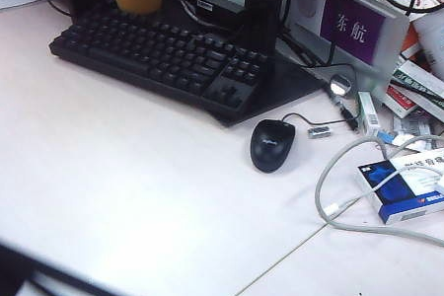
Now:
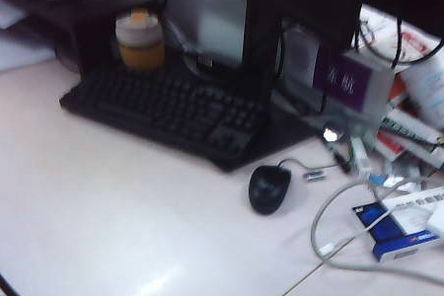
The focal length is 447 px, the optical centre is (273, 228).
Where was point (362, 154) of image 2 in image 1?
[370, 109]
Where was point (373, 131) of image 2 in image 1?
[383, 85]
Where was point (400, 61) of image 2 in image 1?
[414, 8]
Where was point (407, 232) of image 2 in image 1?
[415, 193]
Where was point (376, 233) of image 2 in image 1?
[383, 193]
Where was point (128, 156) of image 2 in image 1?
[123, 107]
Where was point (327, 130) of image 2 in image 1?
[334, 83]
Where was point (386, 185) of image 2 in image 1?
[395, 143]
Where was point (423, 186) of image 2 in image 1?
[434, 145]
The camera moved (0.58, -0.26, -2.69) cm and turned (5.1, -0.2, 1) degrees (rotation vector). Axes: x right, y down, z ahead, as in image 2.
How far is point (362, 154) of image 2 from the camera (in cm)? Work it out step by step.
Match in image 1: (370, 109)
Lens distortion: small
Without the rotation = (370, 109) rotated by (-5.1, 0.2, -1) degrees = (368, 149)
Parallax in x = 368 - 362 = 6 px, too small to triangulate
Depth by eye ≈ 77.0 cm
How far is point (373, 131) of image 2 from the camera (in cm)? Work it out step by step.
Match in image 1: (383, 85)
Lens distortion: small
Without the rotation = (383, 85) rotated by (-5.1, 0.2, -1) degrees = (380, 126)
Parallax in x = 380 - 373 = 7 px, too small to triangulate
Depth by eye ≈ 77.6 cm
